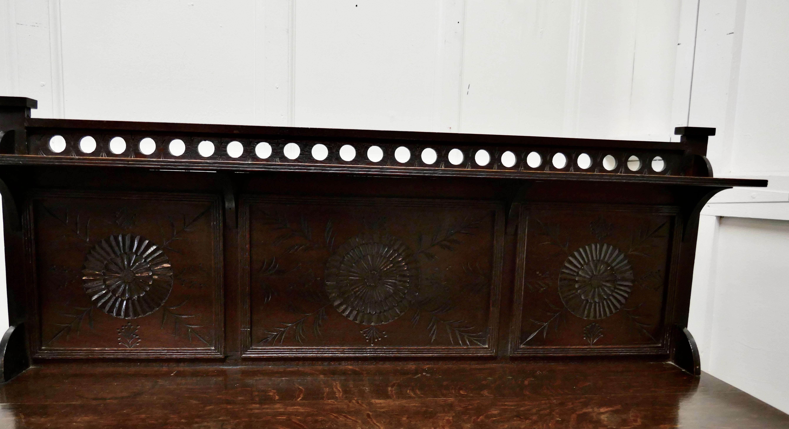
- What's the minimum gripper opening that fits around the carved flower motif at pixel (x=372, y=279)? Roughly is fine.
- 18 centimetres
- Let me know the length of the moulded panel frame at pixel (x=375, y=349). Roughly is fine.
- 51 centimetres
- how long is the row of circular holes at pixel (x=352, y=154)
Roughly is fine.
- 121 centimetres
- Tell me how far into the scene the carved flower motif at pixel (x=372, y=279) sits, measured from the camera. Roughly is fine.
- 97 centimetres
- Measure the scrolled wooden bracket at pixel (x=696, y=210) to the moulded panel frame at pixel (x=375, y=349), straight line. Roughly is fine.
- 70 centimetres
